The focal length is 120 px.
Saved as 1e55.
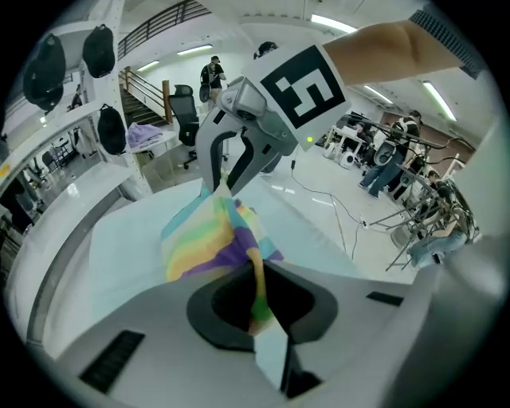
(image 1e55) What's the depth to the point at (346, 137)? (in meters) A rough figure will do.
2.4

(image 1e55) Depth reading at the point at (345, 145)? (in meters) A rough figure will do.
2.8

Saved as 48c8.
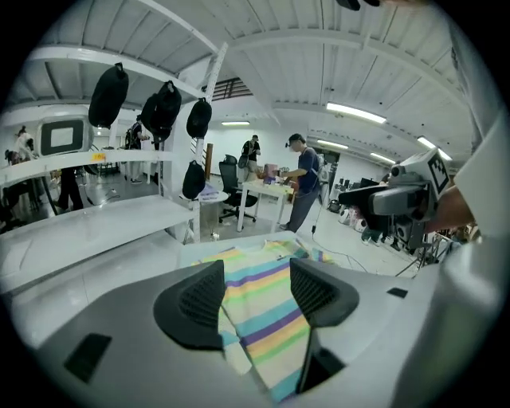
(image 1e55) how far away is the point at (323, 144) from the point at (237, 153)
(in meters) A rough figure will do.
3.0

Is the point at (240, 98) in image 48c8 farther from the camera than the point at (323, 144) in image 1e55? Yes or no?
No

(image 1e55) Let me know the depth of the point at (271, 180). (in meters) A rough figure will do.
1.6

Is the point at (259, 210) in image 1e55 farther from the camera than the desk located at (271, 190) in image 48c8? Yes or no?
No

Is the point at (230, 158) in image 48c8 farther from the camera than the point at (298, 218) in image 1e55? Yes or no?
Yes

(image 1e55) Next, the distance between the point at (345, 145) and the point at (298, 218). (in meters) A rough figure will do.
3.9

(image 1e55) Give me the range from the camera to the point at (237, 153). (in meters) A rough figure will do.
2.1

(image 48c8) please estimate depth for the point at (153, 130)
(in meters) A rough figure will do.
0.4

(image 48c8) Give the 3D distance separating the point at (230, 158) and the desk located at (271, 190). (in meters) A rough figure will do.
1.0

